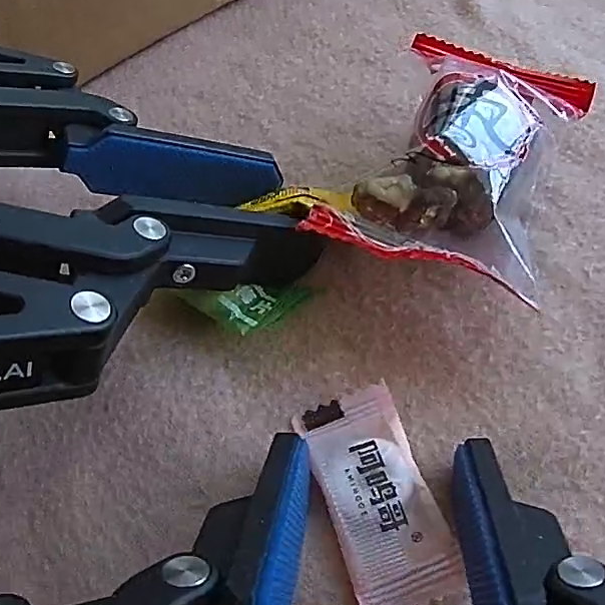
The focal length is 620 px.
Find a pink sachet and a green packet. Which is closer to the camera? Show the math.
Pink sachet: at (400, 550), depth ~ 11.2 cm
Green packet: at (244, 311), depth ~ 14.3 cm
Comparison: 11.2 < 14.3
Answer: pink sachet
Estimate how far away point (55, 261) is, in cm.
9.9
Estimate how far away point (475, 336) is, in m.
0.142
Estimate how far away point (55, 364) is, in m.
0.091
